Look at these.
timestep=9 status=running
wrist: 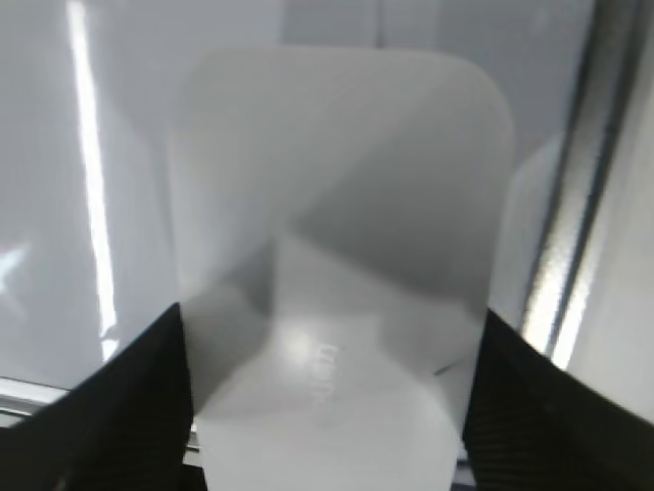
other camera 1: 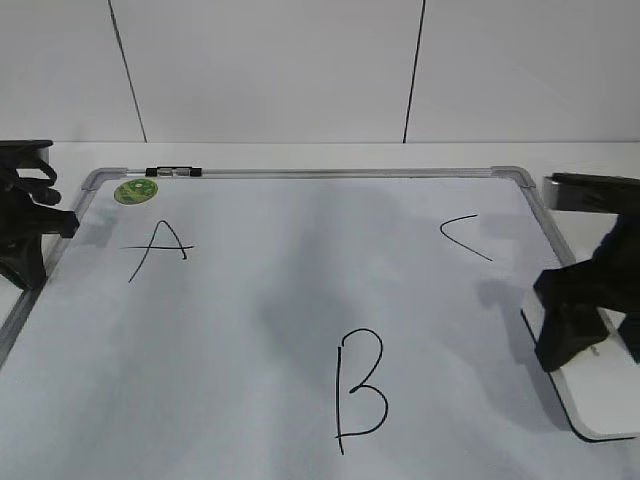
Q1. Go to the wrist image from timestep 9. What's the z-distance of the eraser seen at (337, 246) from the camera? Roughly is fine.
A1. About 9 centimetres.

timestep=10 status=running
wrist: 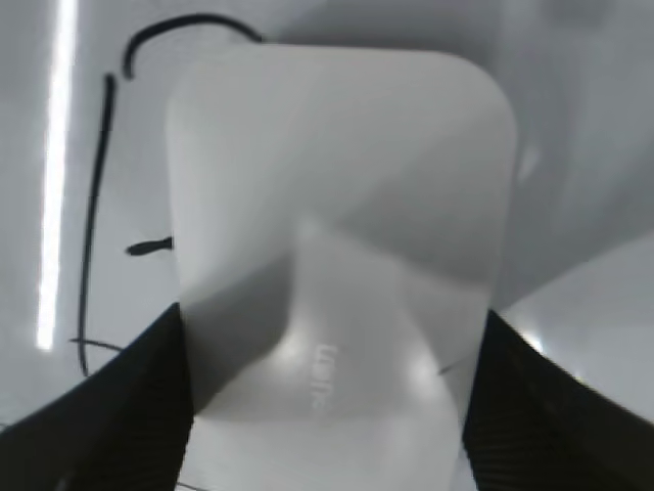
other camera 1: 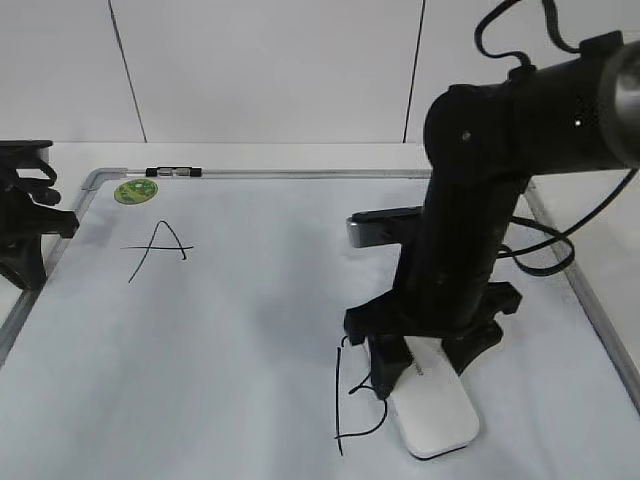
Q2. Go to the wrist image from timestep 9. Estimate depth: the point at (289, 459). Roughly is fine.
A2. About 12 centimetres.

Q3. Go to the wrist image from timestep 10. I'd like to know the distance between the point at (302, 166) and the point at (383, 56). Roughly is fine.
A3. About 2 centimetres.

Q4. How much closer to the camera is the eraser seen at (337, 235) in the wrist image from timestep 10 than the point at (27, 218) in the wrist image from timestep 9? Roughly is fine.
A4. 10 centimetres.

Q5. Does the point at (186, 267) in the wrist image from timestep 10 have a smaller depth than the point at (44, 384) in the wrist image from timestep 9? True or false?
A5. True.

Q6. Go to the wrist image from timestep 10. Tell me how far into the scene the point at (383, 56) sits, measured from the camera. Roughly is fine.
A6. About 8 centimetres.

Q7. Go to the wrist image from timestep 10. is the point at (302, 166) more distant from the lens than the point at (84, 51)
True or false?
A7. False.

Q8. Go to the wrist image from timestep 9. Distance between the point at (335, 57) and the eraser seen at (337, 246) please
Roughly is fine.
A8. About 3 centimetres.

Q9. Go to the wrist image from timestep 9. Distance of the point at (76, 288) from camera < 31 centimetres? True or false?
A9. True.

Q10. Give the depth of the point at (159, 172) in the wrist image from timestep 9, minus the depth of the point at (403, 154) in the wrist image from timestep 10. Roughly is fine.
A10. 9 centimetres.

